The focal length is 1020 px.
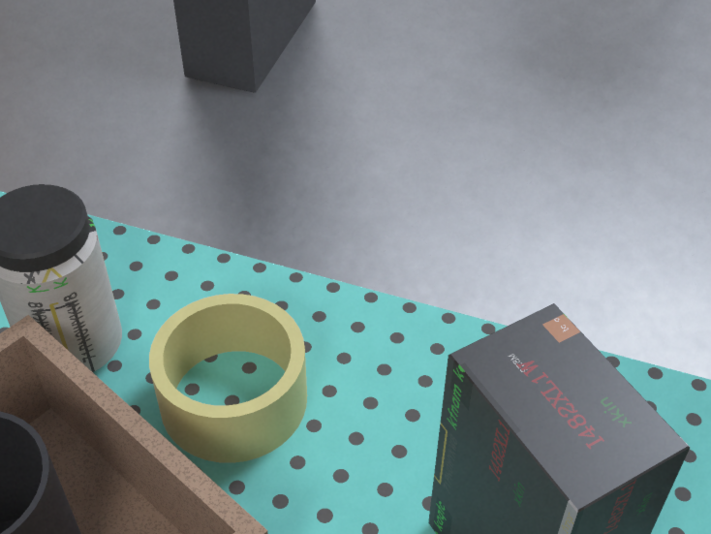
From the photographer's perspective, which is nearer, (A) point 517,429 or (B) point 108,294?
(A) point 517,429

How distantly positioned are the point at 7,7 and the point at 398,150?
911mm

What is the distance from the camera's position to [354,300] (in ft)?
2.28

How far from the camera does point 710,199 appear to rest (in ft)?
5.65

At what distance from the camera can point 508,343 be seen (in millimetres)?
469

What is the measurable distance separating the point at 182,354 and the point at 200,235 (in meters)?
1.04

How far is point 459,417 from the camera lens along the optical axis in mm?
482

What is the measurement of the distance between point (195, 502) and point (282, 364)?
14.9 cm

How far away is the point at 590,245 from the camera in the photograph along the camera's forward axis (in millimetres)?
1648

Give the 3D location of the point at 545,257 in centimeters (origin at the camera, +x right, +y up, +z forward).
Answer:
(30.5, 1.6, 163.1)

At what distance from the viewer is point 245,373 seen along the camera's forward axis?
2.144 feet

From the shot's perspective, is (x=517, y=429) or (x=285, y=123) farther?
(x=285, y=123)

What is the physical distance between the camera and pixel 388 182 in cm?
174.6

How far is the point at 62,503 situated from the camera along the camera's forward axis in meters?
0.50

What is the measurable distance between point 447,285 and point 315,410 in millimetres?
971

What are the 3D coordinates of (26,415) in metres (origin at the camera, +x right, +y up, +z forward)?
(-0.200, -0.090, 0.617)

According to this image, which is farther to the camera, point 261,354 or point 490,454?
point 261,354
